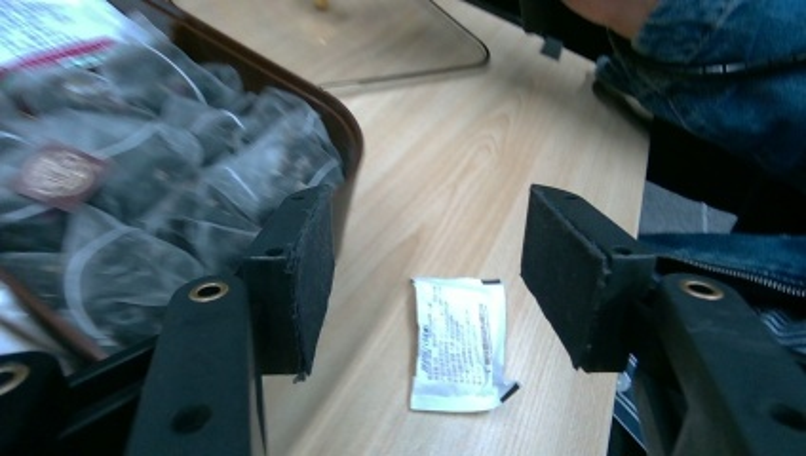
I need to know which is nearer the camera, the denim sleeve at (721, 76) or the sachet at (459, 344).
the sachet
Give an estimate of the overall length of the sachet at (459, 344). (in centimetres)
6.6 cm
